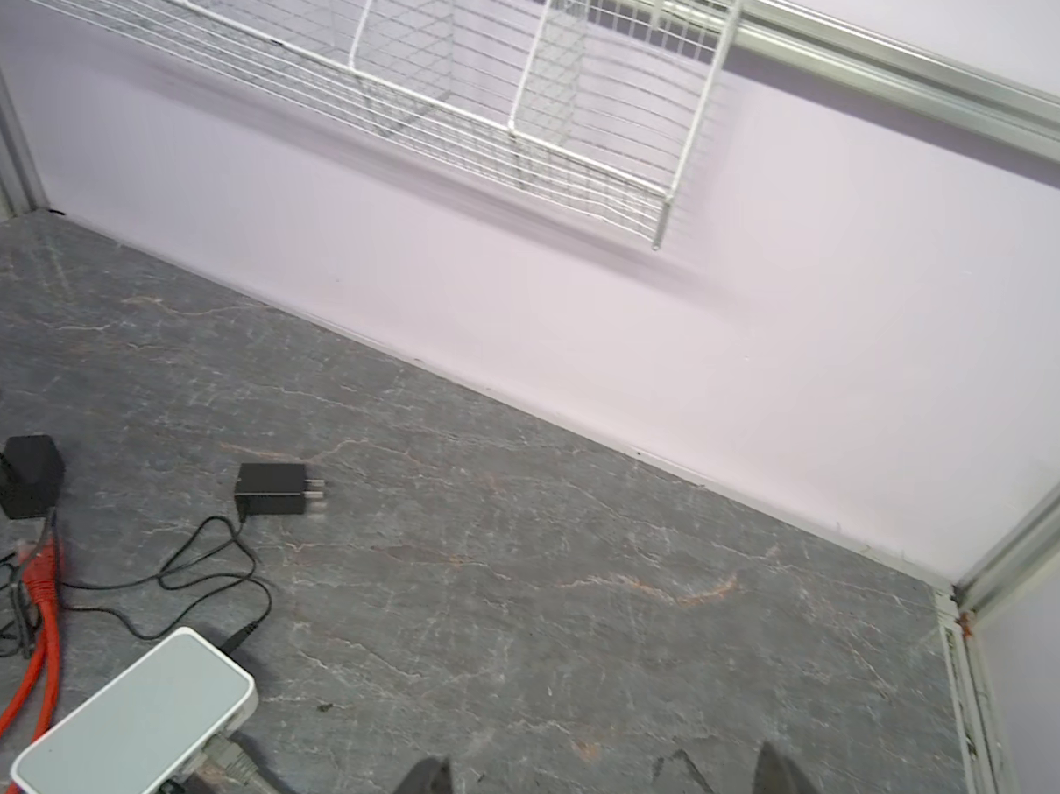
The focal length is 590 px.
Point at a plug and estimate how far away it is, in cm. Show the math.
Position in the image: (31, 468)
Endpoints: (27, 435), (27, 517)
Size in the image = 517 - 435 = 82 px
Real size ≈ 5.8 cm
Distance from the camera = focal length * real size / size in the image = 590 * 5.8 / 82 = 41.7 cm
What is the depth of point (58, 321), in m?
0.58
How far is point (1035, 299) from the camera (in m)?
0.49
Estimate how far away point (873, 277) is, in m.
0.52
